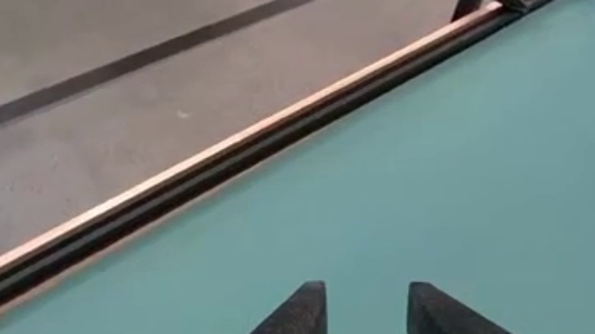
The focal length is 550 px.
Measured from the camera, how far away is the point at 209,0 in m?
2.13

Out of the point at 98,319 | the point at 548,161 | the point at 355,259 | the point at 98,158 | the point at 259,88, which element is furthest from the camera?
the point at 259,88

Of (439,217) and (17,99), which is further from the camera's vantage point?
(17,99)

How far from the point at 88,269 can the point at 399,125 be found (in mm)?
325

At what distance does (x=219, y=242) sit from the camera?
0.47 m

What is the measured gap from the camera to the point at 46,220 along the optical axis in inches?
58.24

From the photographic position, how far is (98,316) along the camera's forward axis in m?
0.42

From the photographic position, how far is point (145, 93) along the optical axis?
1.80 meters

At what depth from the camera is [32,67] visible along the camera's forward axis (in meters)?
1.86

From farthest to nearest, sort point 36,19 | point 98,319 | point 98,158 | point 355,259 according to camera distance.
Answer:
point 36,19 > point 98,158 > point 355,259 > point 98,319

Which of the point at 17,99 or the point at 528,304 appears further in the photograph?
the point at 17,99

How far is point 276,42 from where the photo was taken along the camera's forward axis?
6.521 feet

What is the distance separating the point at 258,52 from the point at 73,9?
71.0 centimetres

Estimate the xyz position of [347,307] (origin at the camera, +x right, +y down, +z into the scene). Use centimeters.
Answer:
(4.1, 11.5, 43.4)

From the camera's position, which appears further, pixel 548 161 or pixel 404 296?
pixel 548 161

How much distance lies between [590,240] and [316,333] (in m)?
0.48

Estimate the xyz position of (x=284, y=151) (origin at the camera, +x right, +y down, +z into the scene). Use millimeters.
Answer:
(-12, -14, 533)

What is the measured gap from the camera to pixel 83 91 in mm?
1801

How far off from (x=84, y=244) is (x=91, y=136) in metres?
1.31

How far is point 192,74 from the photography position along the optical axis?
1864 millimetres

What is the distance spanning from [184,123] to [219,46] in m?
0.39

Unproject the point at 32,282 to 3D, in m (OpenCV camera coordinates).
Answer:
(-0.210, 0.093, 0.434)

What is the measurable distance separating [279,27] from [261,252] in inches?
66.46
